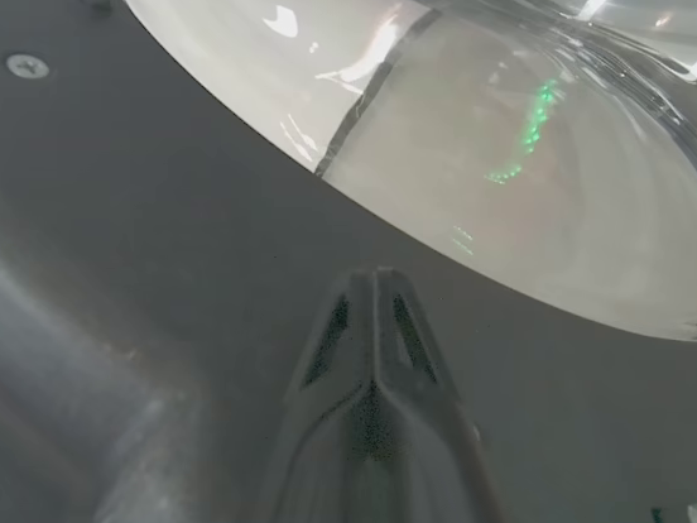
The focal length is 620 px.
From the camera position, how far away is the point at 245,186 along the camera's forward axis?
5.11 inches

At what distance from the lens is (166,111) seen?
13.2cm

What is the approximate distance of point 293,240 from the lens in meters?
0.13

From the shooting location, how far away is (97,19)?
0.14 m

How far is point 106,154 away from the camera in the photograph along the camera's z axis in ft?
0.39

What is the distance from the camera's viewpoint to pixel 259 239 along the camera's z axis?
125mm

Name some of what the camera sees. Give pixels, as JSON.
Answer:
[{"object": "glass bowl", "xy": [503, 62]}]

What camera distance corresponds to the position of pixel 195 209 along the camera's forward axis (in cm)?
12.2

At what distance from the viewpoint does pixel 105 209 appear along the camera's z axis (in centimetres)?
11.4
